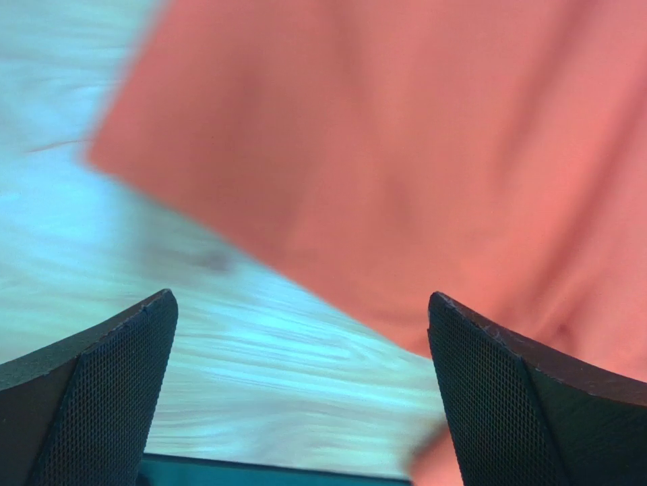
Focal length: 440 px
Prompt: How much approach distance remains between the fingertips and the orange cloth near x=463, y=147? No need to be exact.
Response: Approx. 5 inches.

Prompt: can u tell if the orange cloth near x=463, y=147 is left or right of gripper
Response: Right.

